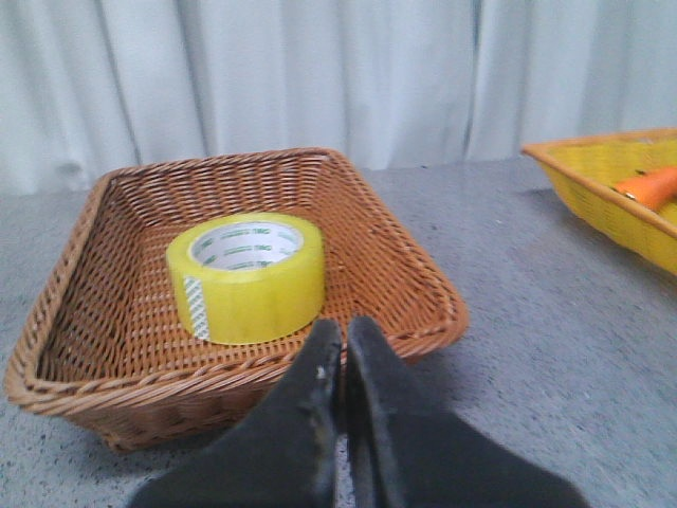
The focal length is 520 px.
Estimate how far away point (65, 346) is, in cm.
30.1
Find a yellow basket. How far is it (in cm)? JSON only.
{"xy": [590, 196], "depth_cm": 46.9}
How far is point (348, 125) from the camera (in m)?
0.685
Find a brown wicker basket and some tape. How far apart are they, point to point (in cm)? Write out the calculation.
Brown wicker basket: pixel (104, 359), depth ≈ 33.1 cm
Tape: pixel (229, 296), depth ≈ 32.9 cm
Gap in the image plane ≈ 8.8 cm
Depth gap = 33.1 - 32.9 = 0.2 cm
Straight-line distance = √(gap in the image plane² + depth gap²) = √(8.8² + 0.2²) = 8.8 cm
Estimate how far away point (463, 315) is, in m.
0.291
